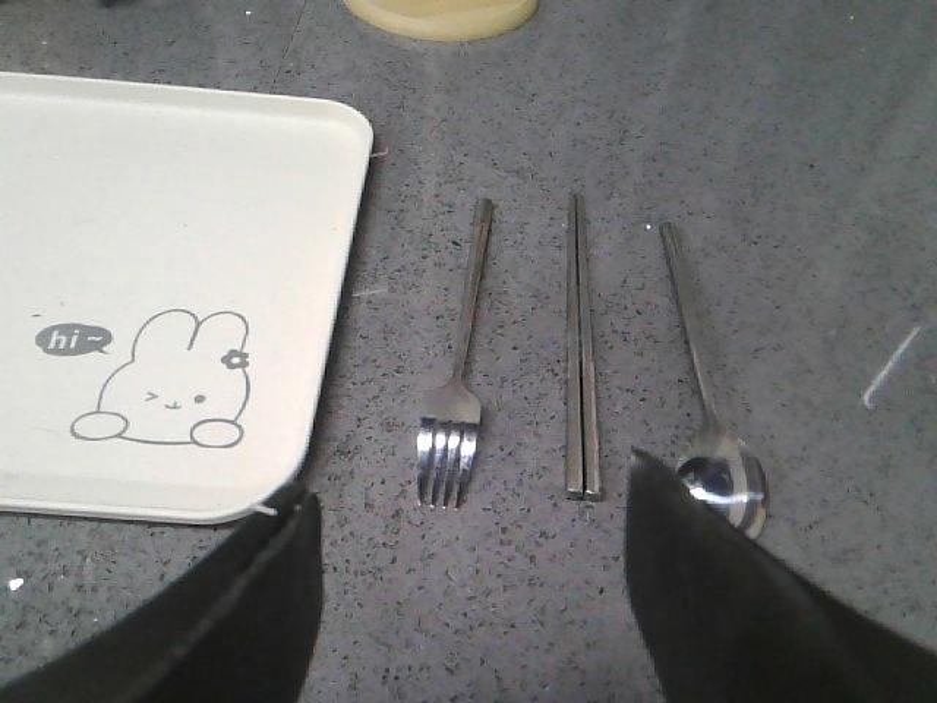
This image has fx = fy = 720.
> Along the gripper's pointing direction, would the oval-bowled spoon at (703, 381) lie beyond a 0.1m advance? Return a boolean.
true
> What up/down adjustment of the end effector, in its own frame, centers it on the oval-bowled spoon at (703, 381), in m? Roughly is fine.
down 0.06m
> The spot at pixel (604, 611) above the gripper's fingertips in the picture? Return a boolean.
false
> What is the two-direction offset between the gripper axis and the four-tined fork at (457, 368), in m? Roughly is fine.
left 0.01m and down 0.06m
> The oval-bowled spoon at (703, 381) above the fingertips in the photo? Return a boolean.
true
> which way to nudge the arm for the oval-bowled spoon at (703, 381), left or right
right
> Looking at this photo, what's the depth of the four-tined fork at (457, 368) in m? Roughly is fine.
roughly 0.32m
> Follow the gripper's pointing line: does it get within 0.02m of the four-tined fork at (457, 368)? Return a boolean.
false
